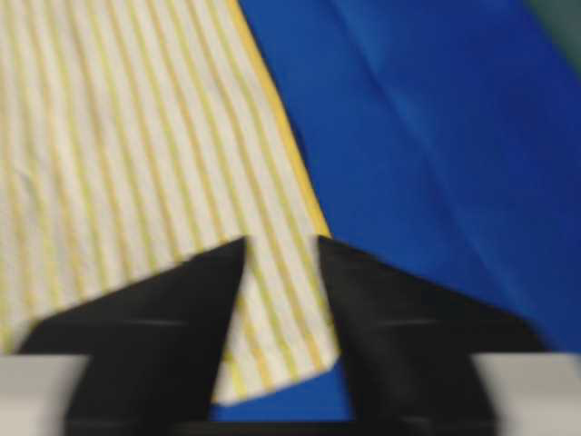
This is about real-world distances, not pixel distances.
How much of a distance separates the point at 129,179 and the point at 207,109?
2.64 inches

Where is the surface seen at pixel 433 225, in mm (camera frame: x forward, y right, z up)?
(332, 83, 0)

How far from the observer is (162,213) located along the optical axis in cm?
33.2

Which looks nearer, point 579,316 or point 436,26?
point 579,316

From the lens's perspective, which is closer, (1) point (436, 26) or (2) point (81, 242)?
(2) point (81, 242)

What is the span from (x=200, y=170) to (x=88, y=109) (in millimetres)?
85

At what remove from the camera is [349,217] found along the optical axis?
33.6cm

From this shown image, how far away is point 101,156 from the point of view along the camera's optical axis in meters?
0.350

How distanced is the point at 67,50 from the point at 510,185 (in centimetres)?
29.2

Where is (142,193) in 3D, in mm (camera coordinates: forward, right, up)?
(338, -83, 19)

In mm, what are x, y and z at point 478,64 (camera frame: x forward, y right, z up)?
(396, 129, 109)

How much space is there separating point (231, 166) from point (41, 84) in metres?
0.135

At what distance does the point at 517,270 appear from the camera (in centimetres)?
31.9

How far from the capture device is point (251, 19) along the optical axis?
41.4 cm

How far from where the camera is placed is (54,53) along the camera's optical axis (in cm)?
38.5

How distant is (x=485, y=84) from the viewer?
388 mm

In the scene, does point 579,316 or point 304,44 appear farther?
point 304,44

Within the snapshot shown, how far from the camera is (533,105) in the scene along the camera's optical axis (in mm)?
379

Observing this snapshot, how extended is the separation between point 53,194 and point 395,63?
0.232m

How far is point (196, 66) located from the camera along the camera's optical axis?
0.382 metres

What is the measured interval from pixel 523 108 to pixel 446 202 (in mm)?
93
